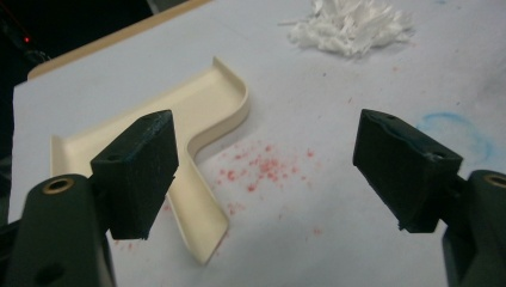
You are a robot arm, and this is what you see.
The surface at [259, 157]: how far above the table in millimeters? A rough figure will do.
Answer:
~0 mm.
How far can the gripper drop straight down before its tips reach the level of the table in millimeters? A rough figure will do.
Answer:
~81 mm.
